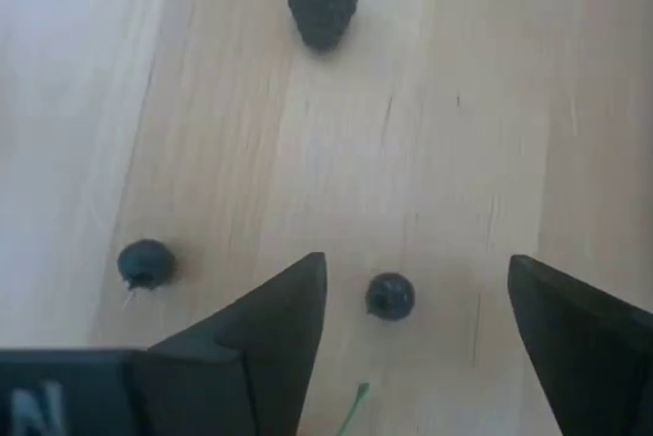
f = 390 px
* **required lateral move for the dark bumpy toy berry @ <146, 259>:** Left.
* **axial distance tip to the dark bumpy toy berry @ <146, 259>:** 0.4 in.
